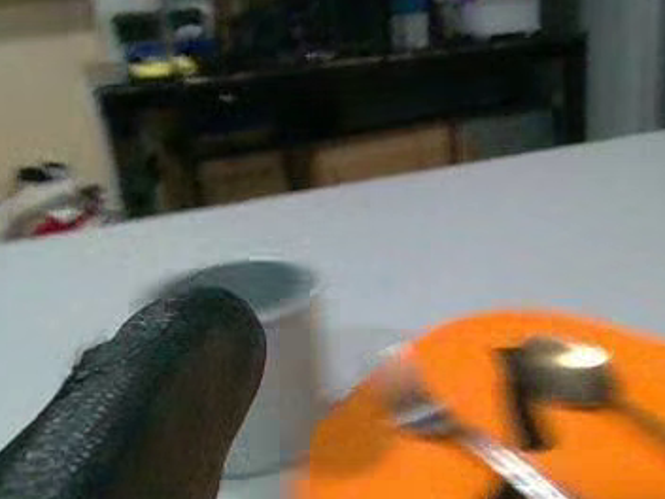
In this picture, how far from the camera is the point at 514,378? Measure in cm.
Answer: 37.4 centimetres
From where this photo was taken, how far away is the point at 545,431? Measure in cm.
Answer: 33.8 centimetres
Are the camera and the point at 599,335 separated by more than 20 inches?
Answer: nope
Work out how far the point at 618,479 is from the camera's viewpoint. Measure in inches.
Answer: 11.8 inches
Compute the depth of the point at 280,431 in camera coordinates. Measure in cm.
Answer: 32.8 centimetres
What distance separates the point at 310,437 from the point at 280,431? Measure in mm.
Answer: 20 millimetres
